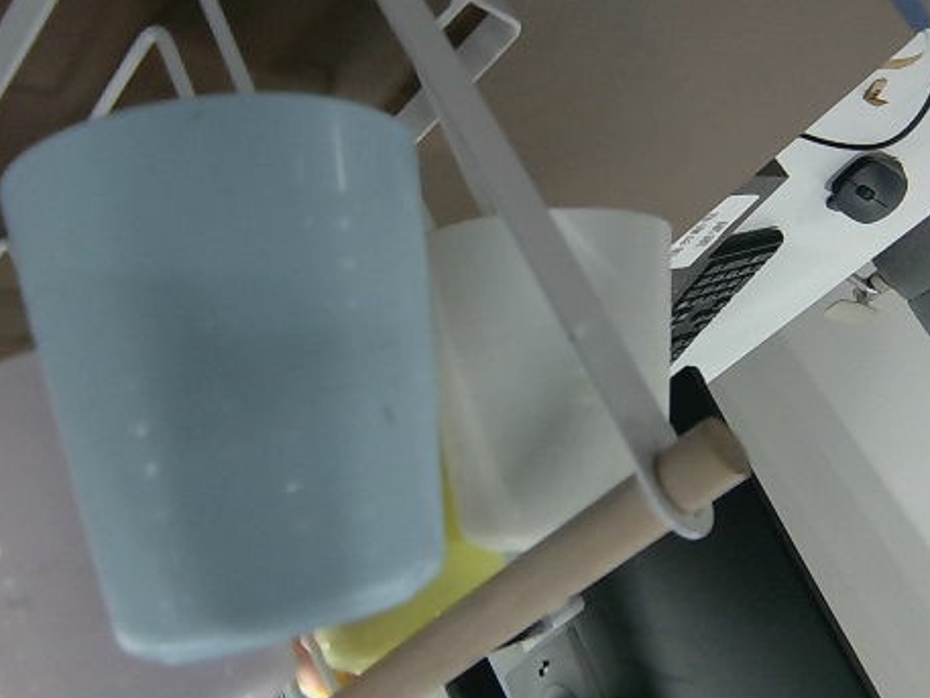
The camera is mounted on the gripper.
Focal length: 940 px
Question: Does the blue cup at (218, 251) measure less than 0.1 metres from side to side? Write 1 for yes and 0 for no.
Answer: 1

Question: From the camera, how far is the blue cup at (218, 251) in m? No need to be exact.
Answer: About 0.15 metres.

